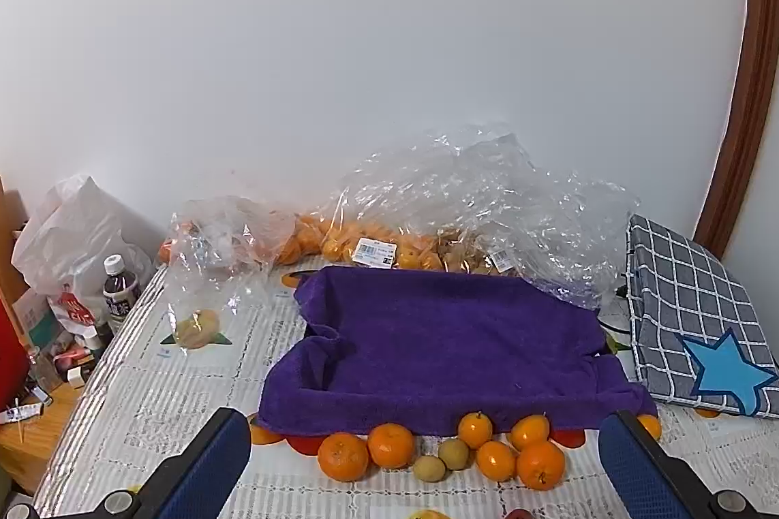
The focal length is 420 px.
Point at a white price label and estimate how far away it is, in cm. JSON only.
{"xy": [373, 254], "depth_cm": 57.0}
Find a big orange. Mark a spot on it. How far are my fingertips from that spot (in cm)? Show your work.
Where the fingertips would meet: at (424, 400), depth: about 13.1 cm
Big orange: at (389, 442), depth: about 32.5 cm
Ahead = object depth - fingertip depth = 32.5 - 13.1 = 19.4 cm
Right of the fingertips: about -2.9 cm
Down from the fingertips: about 8.8 cm
Straight-line distance = sqrt(ahead^2 + right^2 + down^2) = sqrt(19.4^2 + (-2.9)^2 + 8.8^2) = 21.5 cm
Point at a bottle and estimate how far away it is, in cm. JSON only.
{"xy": [120, 288], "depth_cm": 47.7}
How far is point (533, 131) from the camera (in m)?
0.612
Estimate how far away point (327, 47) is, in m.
0.516
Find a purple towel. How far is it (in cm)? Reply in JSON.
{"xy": [416, 349], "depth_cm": 45.4}
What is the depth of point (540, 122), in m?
0.604
